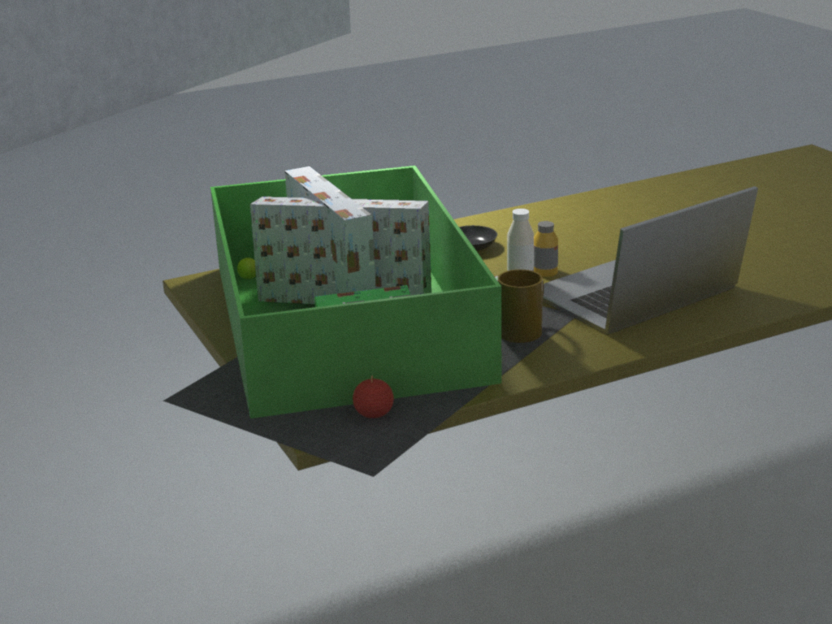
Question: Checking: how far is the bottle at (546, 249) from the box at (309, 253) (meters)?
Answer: about 0.45 m

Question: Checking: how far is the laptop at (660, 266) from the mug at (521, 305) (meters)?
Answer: about 0.25 m

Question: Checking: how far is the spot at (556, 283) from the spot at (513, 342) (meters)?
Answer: about 0.23 m

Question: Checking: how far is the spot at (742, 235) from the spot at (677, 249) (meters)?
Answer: about 0.17 m

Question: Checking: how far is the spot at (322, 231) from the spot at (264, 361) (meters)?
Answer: about 0.39 m

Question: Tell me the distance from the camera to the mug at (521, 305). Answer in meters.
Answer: about 2.06 m

